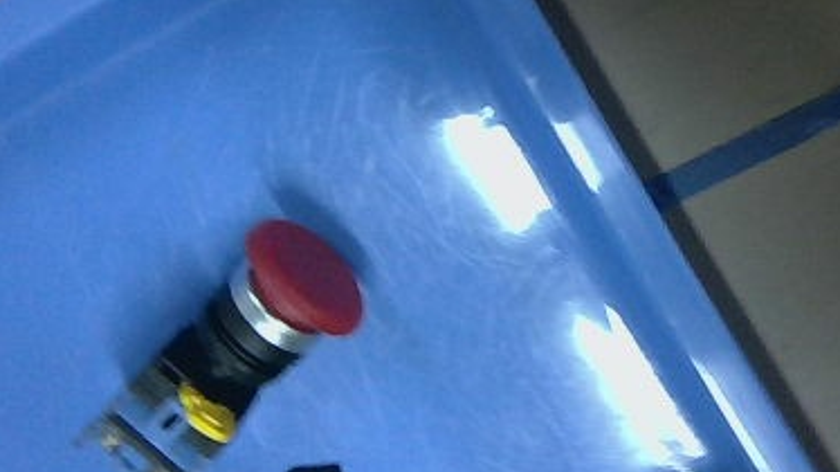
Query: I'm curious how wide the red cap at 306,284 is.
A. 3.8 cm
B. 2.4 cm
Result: A. 3.8 cm
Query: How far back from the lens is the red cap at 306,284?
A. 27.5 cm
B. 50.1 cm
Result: A. 27.5 cm
